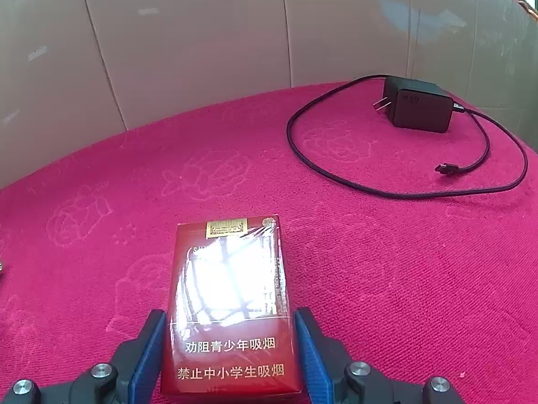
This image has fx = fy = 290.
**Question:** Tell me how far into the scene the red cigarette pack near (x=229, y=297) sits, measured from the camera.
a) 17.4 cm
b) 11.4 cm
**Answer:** b

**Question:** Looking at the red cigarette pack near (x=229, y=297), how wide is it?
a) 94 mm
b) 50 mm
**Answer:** b

